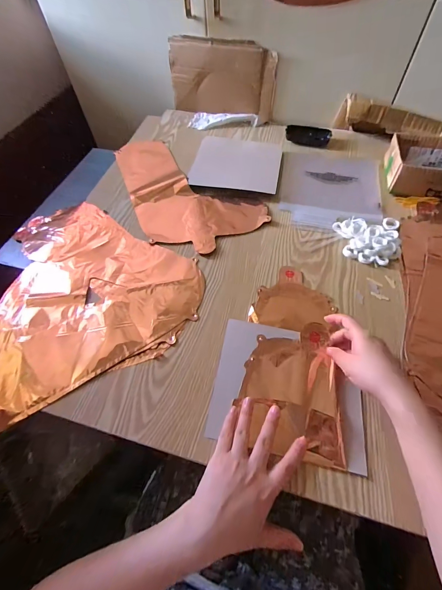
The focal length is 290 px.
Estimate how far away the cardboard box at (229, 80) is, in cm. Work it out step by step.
Edges: (170, 75), (276, 75)
Actual size: about 27.5 cm
Apparent size = 276 - 170 = 106 px
Depth = focal length * actual size / apparent size = 290 * 27.5 / 106 = 75.2 cm
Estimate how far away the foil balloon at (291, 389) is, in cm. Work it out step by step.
Edges: (317, 324), (317, 465)
Actual size: about 19.0 cm
Apparent size = 465 - 324 = 141 px
Depth = focal length * actual size / apparent size = 290 * 19.0 / 141 = 39.1 cm
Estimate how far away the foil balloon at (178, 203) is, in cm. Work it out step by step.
Edges: (117, 151), (251, 232)
Actual size: about 34.9 cm
Apparent size = sqrt((251 - 117)^2 + (232 - 151)^2) = 157 px
Depth = focal length * actual size / apparent size = 290 * 34.9 / 157 = 64.5 cm
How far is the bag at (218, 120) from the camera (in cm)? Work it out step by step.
Edges: (189, 121), (258, 121)
Actual size: about 18.6 cm
Apparent size = 258 - 189 = 69 px
Depth = focal length * actual size / apparent size = 290 * 18.6 / 69 = 78.2 cm
